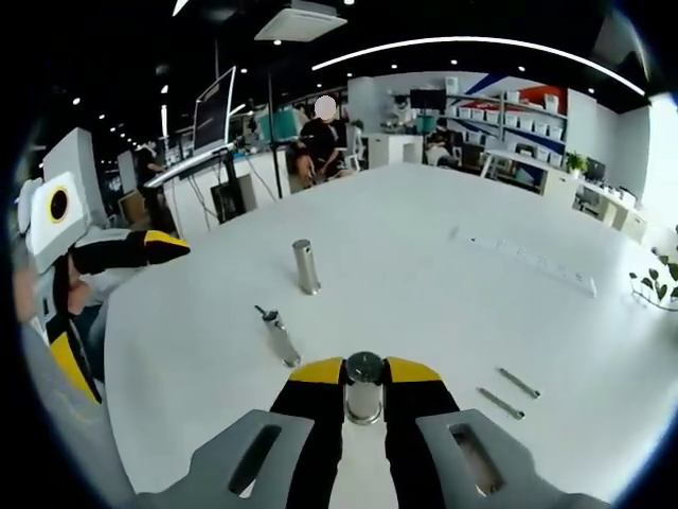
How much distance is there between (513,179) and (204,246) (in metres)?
4.87

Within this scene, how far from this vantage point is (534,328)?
0.608 ft

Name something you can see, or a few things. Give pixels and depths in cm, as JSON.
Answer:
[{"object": "loose cotter pin", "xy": [518, 385], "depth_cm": 13.7}, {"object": "bare pin", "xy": [364, 393], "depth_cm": 10.2}]

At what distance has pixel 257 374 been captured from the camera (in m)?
0.17

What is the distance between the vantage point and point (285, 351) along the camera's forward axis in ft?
0.56

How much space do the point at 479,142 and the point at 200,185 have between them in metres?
5.21

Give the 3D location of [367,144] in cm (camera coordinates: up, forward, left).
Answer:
(185.1, 332.2, -22.4)

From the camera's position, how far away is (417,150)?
11.341 ft

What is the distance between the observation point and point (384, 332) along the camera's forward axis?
8.30 inches

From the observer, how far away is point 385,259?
1.042 feet

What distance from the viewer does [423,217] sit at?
432 millimetres

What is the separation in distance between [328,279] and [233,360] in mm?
153

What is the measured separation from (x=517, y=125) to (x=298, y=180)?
4.66 metres

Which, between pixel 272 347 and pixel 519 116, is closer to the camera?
pixel 272 347

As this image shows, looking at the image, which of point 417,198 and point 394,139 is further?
point 394,139

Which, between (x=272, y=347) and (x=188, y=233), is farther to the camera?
(x=188, y=233)

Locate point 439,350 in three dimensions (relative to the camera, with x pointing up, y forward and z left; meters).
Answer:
(-0.086, 0.187, -0.080)

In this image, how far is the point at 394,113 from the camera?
4.67 metres
